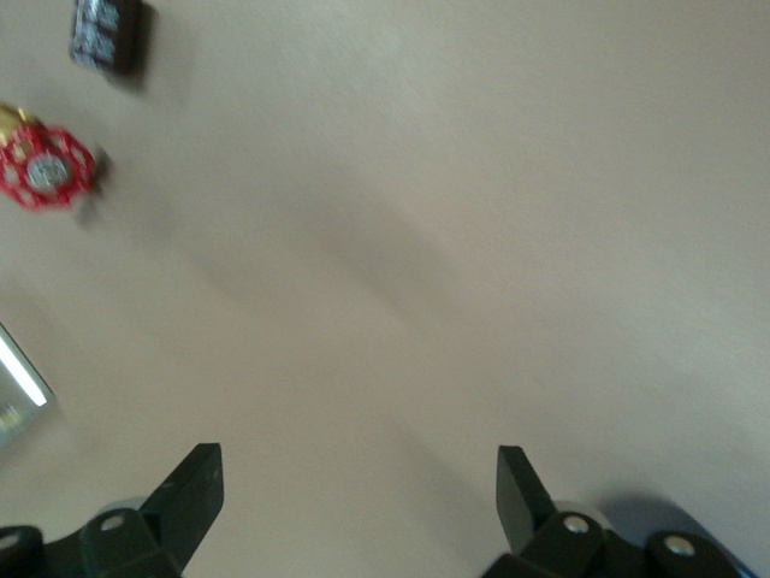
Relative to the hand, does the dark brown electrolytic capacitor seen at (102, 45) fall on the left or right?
left

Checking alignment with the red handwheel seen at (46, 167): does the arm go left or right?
left

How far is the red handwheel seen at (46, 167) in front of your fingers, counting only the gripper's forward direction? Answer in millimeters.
116

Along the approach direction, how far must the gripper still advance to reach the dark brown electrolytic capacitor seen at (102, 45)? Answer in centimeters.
10.9

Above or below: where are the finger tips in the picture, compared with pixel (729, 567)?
above

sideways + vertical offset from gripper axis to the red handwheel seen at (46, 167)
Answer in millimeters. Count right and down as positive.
[-190, -126]

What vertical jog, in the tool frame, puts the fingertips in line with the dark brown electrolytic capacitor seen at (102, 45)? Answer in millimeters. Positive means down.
-191

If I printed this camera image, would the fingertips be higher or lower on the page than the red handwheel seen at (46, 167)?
lower

